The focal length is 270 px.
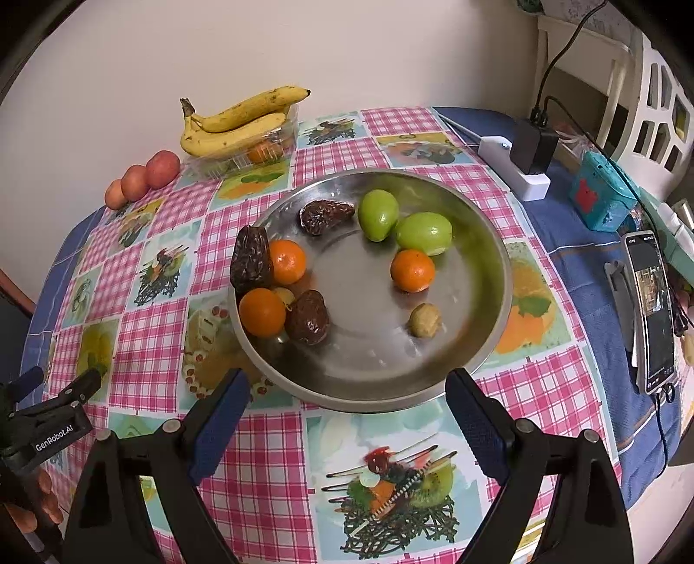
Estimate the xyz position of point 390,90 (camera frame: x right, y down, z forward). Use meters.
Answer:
(0.088, -0.404, 0.397)

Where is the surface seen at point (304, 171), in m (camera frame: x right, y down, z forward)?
(-0.055, -0.169, 0.327)

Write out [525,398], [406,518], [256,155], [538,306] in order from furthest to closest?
[256,155] → [538,306] → [525,398] → [406,518]

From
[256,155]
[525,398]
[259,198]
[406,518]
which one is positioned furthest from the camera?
[256,155]

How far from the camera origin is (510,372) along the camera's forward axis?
0.176 m

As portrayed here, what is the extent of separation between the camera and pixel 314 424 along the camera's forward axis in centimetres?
18.1

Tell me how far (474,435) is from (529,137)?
321 millimetres

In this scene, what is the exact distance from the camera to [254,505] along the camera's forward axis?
148 millimetres

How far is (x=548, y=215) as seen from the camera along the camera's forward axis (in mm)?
242

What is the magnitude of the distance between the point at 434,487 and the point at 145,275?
0.404m

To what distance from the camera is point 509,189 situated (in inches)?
10.22

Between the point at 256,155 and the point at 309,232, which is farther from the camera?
the point at 256,155

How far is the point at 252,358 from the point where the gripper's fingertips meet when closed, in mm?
84

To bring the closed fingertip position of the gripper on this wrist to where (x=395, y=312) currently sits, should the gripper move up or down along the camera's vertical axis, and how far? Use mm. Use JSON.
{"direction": "up", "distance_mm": 24}

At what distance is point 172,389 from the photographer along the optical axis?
0.206 metres

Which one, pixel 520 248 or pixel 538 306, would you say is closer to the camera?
pixel 538 306

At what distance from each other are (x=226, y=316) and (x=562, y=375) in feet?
1.025

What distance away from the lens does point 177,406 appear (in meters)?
0.198

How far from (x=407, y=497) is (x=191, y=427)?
15.3 cm

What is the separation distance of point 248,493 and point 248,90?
0.595 m

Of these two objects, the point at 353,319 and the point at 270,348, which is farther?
the point at 353,319

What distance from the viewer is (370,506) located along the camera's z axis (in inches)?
5.59

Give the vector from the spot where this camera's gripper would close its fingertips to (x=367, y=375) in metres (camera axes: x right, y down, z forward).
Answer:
(0.016, 0.022, 0.066)

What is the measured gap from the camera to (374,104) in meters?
0.422

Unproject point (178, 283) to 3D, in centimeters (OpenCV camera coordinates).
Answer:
(-19.8, -1.6, 27.3)

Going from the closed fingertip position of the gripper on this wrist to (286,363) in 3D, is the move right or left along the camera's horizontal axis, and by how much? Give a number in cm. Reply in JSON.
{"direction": "left", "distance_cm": 4.5}

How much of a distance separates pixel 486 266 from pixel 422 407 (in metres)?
0.128
